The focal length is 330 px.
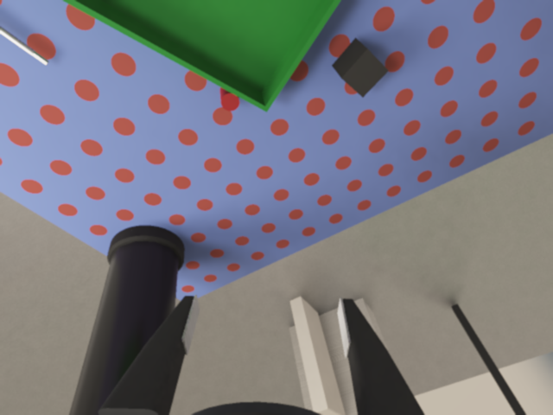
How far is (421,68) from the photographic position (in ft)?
1.021

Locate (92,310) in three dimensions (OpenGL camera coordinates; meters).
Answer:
(-0.922, -0.519, -1.643)

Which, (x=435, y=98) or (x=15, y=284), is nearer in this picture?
(x=435, y=98)

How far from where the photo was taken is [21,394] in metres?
2.150

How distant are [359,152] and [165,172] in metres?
0.214

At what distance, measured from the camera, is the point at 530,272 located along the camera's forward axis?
211.5 cm

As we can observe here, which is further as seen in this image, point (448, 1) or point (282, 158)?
point (282, 158)

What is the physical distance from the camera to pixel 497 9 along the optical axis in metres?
0.285

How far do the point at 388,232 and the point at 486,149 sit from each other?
48.86 inches

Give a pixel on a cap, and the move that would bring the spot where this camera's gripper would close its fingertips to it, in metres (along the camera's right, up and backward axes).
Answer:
(229, 100), offset (-0.037, 0.132, -0.139)

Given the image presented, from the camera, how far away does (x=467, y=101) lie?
0.345m

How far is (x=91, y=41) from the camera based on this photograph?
9.96 inches

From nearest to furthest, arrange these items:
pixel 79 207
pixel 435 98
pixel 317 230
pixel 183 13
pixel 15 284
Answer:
pixel 183 13, pixel 435 98, pixel 79 207, pixel 317 230, pixel 15 284

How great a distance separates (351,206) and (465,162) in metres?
0.148

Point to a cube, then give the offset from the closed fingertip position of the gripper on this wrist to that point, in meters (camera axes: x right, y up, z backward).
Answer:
[359,67], offset (0.072, 0.156, -0.132)

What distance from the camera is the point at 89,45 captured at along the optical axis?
0.254 meters

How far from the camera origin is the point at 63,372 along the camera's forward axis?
203.2 cm

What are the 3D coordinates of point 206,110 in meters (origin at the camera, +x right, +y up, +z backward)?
(-0.065, 0.091, -0.305)

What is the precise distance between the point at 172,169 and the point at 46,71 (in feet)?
0.430
